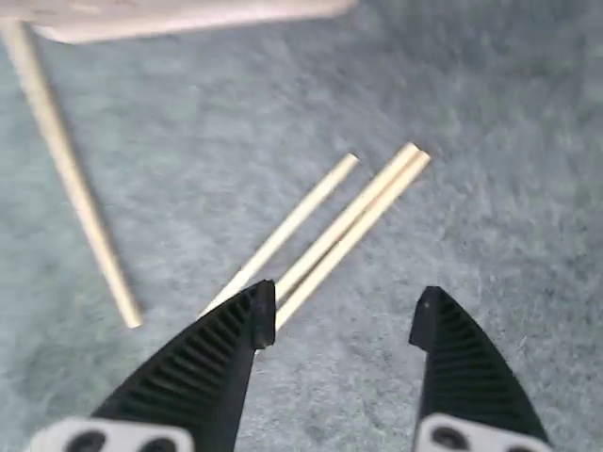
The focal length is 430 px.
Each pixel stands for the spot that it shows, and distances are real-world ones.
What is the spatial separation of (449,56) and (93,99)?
156 mm

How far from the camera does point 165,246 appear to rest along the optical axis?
0.214 m

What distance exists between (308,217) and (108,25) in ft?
0.380

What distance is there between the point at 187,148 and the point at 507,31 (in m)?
0.142

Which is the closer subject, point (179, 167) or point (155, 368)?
point (155, 368)

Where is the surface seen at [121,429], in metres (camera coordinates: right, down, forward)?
(-0.029, 0.035, 0.072)

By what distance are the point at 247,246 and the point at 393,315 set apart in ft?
0.257

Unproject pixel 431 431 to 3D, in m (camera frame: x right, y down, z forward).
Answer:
(0.023, 0.036, 0.073)

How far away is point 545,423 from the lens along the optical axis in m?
0.212

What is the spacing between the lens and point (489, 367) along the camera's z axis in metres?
0.092

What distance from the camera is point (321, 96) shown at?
18.3 centimetres

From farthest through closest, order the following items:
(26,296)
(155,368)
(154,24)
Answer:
1. (26,296)
2. (154,24)
3. (155,368)

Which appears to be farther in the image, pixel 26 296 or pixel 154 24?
pixel 26 296

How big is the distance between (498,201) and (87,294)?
208mm

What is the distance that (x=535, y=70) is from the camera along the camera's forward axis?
16.9 cm

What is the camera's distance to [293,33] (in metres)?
0.177

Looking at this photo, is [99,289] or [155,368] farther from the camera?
[99,289]

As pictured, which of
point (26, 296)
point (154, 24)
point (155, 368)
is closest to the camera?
point (155, 368)

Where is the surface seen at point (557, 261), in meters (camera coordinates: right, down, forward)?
(0.115, 0.017, 0.189)

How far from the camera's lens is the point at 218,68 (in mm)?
185

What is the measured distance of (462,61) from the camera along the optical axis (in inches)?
6.77

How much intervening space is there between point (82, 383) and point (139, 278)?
79mm

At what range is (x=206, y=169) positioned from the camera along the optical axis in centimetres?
19.9
